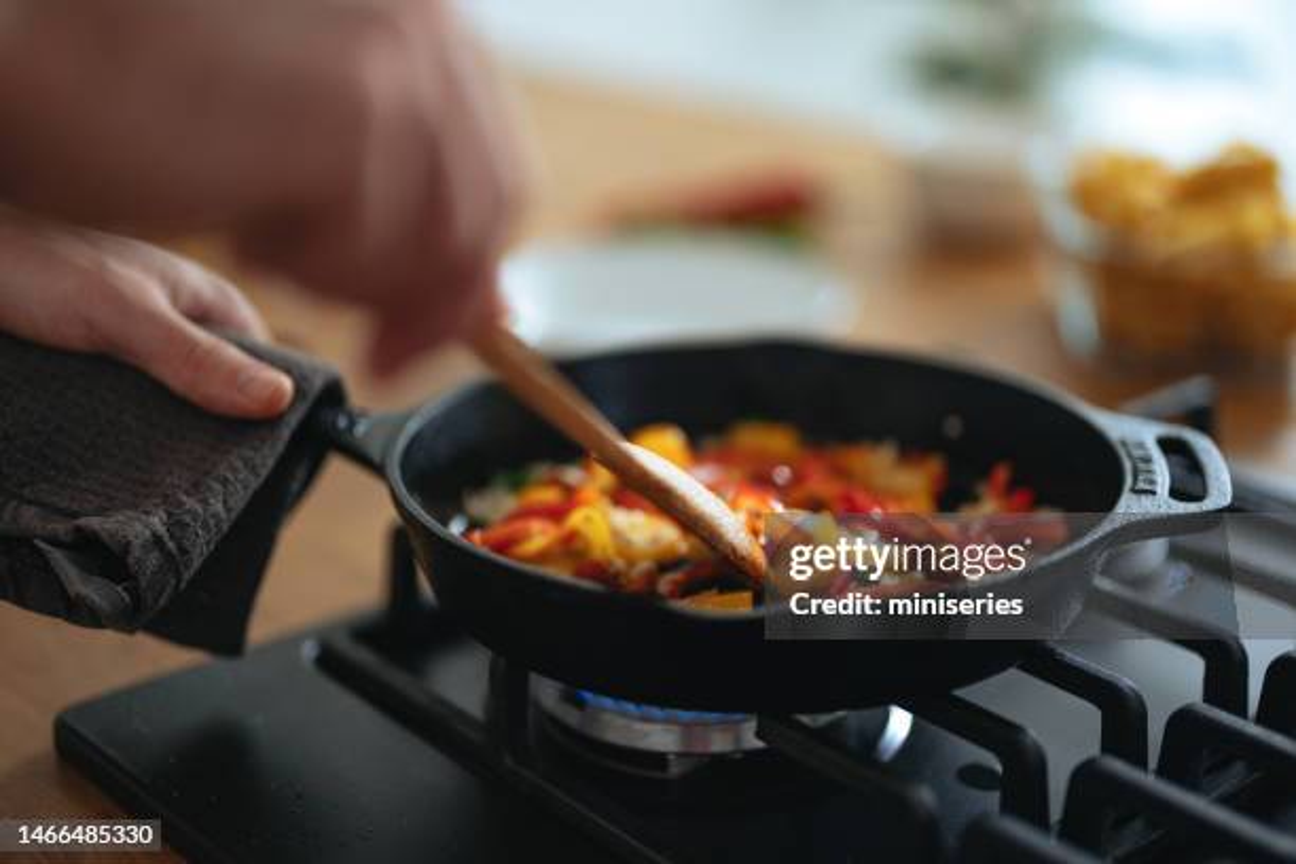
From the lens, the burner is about 77.6 cm away.
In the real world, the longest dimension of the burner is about 12.2 cm.
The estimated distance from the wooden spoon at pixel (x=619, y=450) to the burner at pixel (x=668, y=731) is 9.8 cm.
